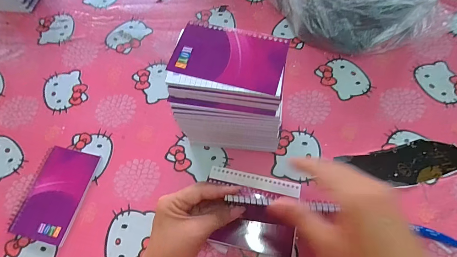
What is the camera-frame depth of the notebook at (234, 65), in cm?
32.2
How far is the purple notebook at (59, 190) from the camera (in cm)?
39.9
